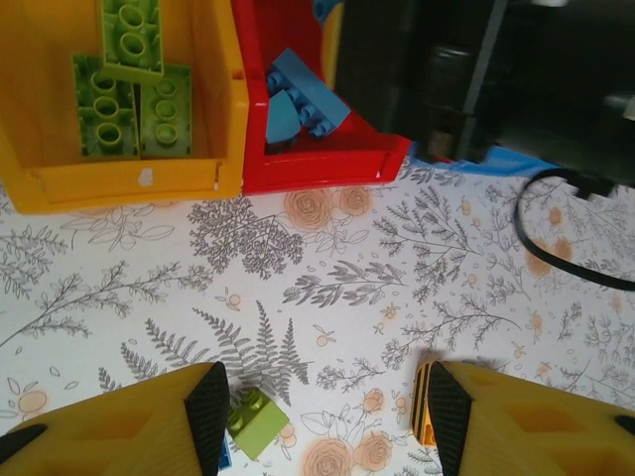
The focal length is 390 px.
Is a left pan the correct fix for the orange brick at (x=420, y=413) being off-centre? No.
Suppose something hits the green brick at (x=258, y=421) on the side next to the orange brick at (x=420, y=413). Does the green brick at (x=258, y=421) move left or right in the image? Left.
